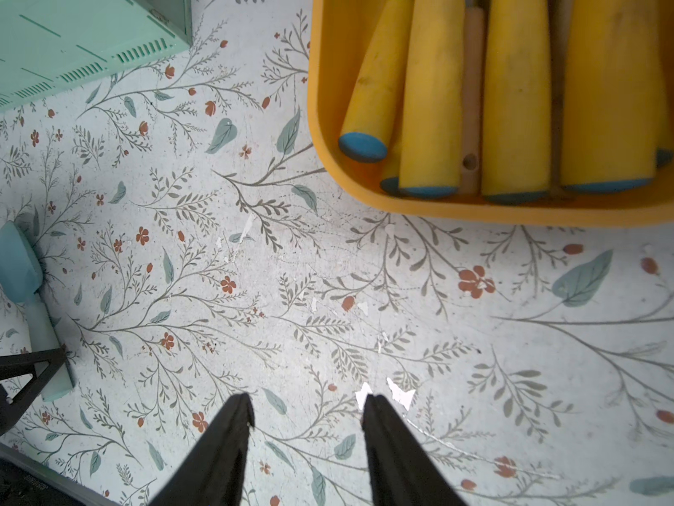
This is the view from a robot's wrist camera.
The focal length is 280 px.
Input: does the camera sit more than 0.4 m from the spot at pixel (547, 232)
Output: no
Input: Compute the depth of the spot at pixel (316, 272) in camera coordinates. Give it in m. A rough figure will do.
Output: 0.21 m
Input: Estimate the true distance between the spot at pixel (493, 145) and the spot at pixel (279, 62). Give it in m. A rough figure will do.
Output: 0.16 m
Input: Determine the distance from the spot at pixel (604, 56) to the spot at pixel (316, 272). Give it in m. A rough figure will do.
Output: 0.17 m
Input: Ranking the spot at pixel (521, 20) and the spot at pixel (33, 467) by distance from the camera, which comes out farther?
Output: the spot at pixel (33, 467)
Input: Along the viewing direction, how far away is the spot at pixel (604, 56), in m? A rough figure will do.
Output: 0.11 m
Input: The spot at pixel (279, 62) and the spot at pixel (493, 145): which is further from the camera?
Output: the spot at pixel (279, 62)
